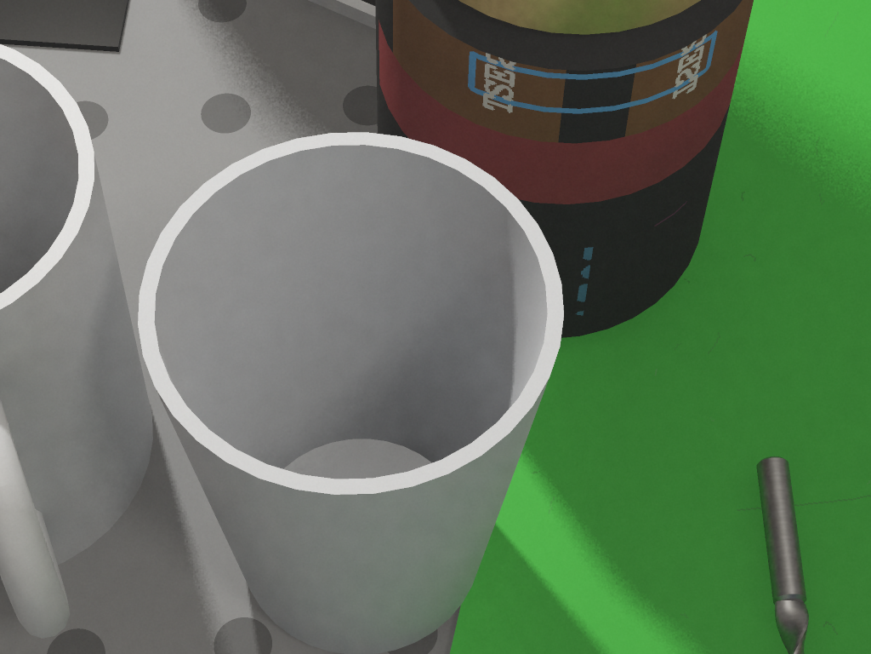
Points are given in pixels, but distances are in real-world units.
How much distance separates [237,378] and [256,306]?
1.8 cm

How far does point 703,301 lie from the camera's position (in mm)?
488

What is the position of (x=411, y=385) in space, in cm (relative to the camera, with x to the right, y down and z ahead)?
(-0.5, 1.3, 44.2)

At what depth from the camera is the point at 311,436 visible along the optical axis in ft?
1.50

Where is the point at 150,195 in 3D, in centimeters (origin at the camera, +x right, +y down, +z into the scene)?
(-7.1, -3.3, 50.5)

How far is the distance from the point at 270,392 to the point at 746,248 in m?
0.13

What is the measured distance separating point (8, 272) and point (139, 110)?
0.233ft

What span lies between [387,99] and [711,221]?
10.3 cm

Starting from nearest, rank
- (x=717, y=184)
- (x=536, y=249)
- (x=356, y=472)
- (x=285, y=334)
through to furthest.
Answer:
(x=536, y=249), (x=285, y=334), (x=356, y=472), (x=717, y=184)

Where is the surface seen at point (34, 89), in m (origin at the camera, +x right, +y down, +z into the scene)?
(-0.079, -0.047, 0.396)

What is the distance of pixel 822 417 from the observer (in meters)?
0.47

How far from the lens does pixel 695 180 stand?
1.458 ft

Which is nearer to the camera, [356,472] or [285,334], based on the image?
[285,334]

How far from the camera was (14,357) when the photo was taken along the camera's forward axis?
37.9 cm

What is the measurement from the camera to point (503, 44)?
389mm

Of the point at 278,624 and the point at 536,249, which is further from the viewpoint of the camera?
the point at 278,624

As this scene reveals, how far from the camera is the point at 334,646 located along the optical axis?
0.43 meters

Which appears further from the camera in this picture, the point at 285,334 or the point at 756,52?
the point at 756,52

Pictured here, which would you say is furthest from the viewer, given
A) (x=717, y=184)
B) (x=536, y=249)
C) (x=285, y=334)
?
(x=717, y=184)

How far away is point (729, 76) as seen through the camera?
42.2 cm

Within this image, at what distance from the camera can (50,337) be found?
383 mm

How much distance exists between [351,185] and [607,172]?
0.06 metres

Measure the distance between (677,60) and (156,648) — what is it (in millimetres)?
171
